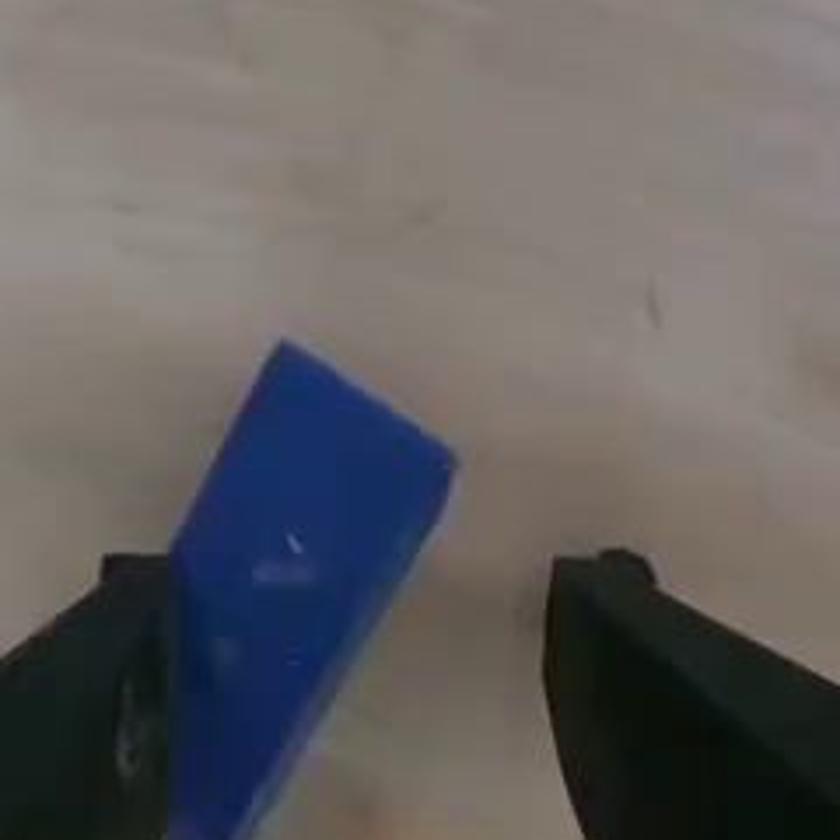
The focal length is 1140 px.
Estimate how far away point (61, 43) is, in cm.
10.9
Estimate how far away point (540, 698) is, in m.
0.11
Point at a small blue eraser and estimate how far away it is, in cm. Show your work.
Pixel: (299, 586)
Endpoints: (169, 568), (348, 671)
Size in pixels = sqrt((348 - 169)^2 + (671 - 568)^2) = 207 px
Real size ≈ 1.9 cm
Depth = focal length * real size / size in pixels = 1140 * 1.9 / 207 = 10.5 cm
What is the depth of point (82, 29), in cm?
10.9
